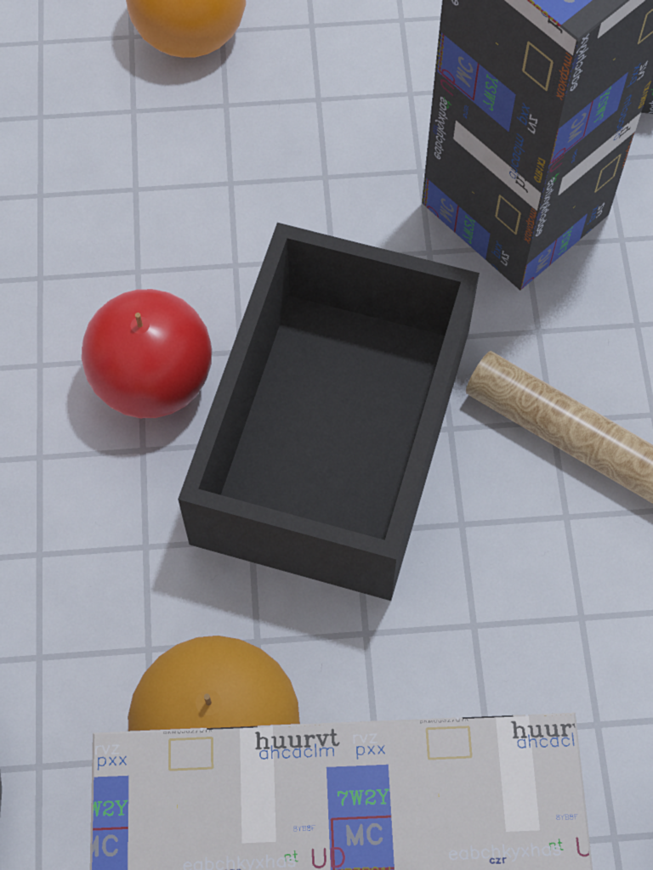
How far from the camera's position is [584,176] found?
2.429 feet

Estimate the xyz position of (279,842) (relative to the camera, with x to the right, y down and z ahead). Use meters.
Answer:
(-0.015, 0.132, 0.489)

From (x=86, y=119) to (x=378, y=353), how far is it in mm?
220

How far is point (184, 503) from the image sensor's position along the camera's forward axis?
688 millimetres

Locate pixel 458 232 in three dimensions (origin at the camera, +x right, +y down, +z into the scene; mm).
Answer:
(71, -109, 809)

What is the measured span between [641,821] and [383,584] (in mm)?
159

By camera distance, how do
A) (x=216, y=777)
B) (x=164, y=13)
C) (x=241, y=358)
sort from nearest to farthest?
(x=216, y=777) → (x=241, y=358) → (x=164, y=13)

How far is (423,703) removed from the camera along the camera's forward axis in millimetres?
709

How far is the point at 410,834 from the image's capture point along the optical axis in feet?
1.61

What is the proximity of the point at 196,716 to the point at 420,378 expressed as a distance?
0.747 ft

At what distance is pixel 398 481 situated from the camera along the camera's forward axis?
75.2 cm

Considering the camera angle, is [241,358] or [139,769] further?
[241,358]

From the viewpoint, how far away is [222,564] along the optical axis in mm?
737

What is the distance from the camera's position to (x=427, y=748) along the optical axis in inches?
19.72

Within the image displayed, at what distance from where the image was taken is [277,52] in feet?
2.83

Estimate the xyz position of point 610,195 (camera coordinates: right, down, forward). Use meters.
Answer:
(0.150, -0.126, 0.795)

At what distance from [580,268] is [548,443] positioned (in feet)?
0.34

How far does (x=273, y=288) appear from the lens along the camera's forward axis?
742mm

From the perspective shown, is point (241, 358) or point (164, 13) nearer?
point (241, 358)

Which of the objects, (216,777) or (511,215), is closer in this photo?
(216,777)

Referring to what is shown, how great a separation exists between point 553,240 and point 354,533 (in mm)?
205

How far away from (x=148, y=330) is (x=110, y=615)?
0.456ft

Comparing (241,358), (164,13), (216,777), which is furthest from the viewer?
(164,13)
